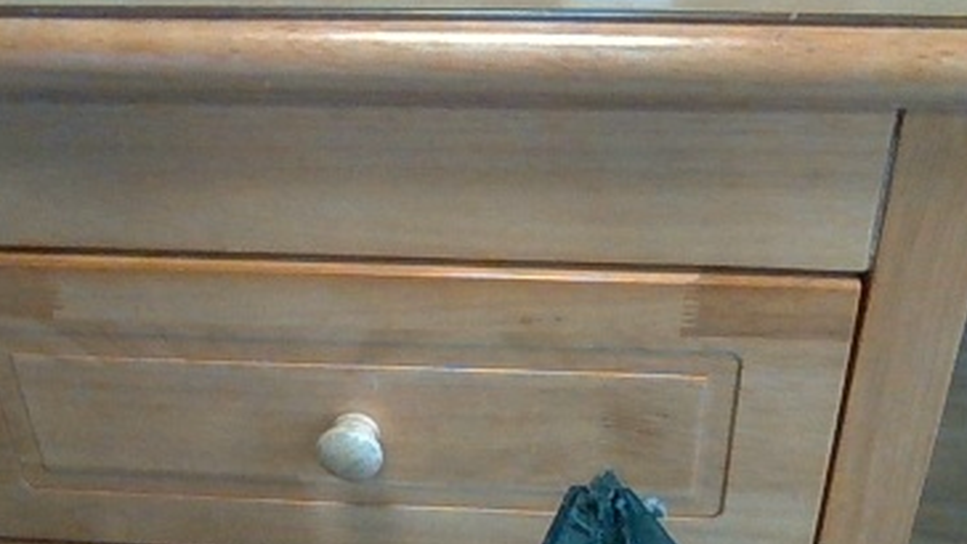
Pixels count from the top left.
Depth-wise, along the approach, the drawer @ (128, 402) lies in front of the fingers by 27 cm.
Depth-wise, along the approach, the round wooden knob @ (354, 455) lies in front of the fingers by 24 cm.
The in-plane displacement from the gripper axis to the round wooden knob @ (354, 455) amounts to 6 cm to the left and 19 cm down.
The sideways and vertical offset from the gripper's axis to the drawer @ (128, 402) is 15 cm to the left and 19 cm down.
